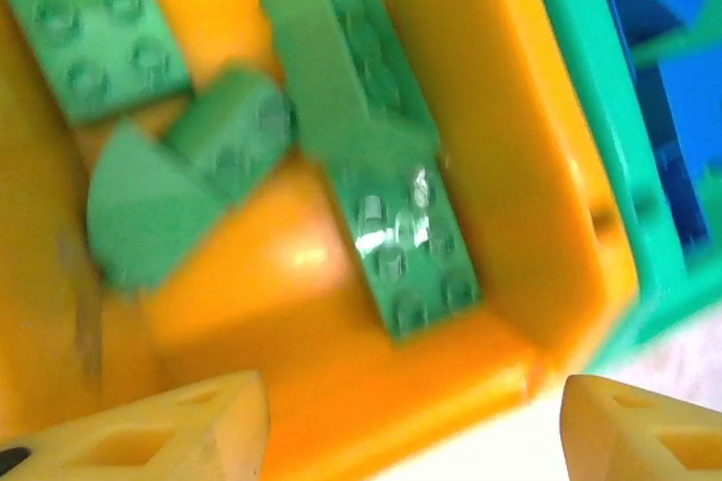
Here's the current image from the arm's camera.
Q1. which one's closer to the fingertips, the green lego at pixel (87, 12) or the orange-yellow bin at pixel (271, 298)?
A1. the orange-yellow bin

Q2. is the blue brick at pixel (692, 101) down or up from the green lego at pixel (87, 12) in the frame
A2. down

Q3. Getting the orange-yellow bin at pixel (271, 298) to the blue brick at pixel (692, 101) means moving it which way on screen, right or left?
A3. right

